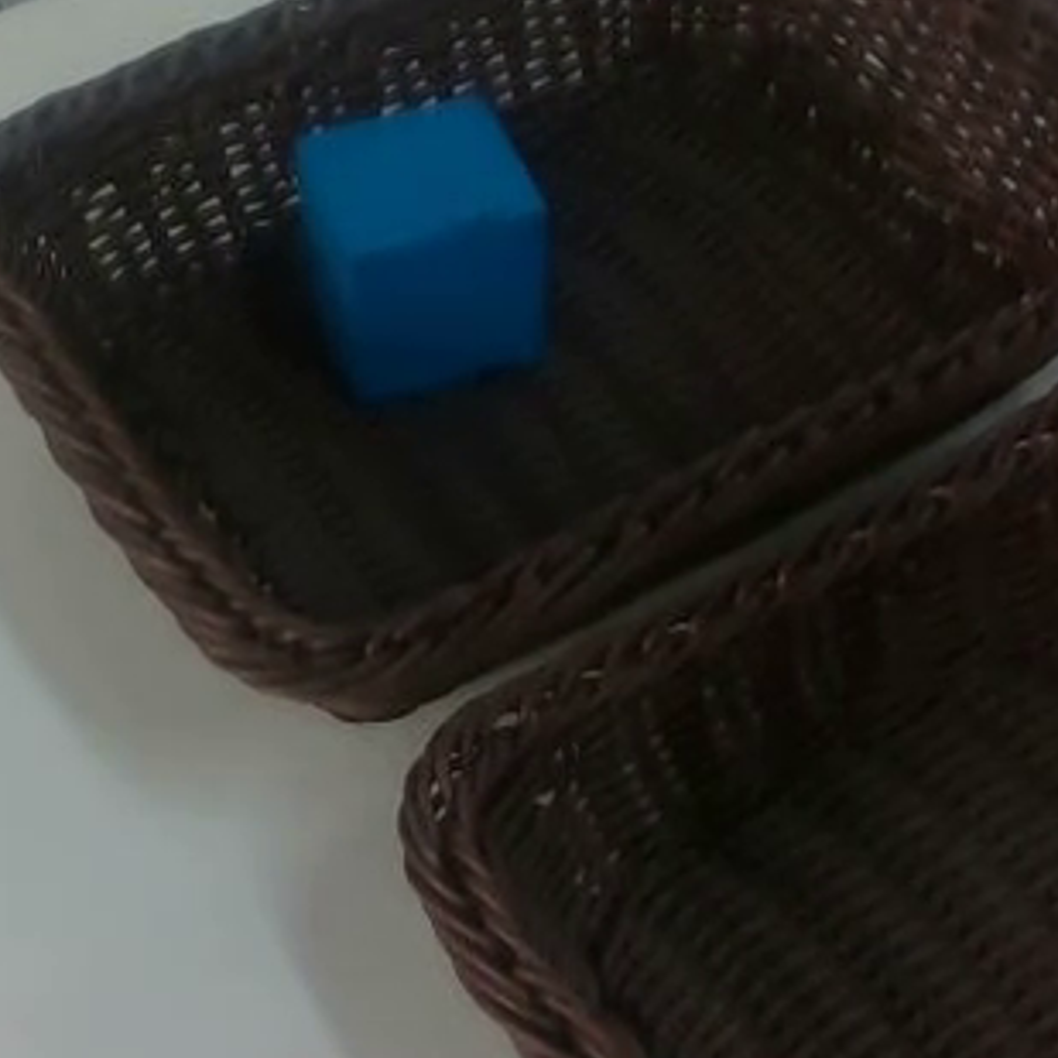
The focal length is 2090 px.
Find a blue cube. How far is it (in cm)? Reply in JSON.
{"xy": [426, 213], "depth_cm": 50.6}
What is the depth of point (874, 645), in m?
0.475
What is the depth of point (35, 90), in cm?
63.8
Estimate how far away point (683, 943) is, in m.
0.461
